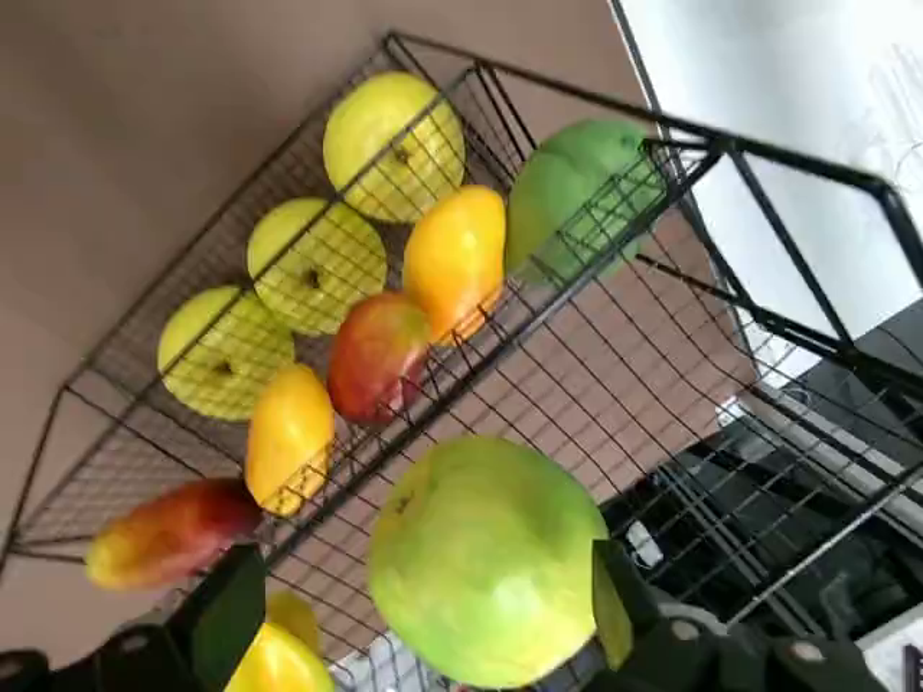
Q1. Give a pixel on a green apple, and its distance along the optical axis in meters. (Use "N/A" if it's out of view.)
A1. x=483, y=558, 0.175 metres

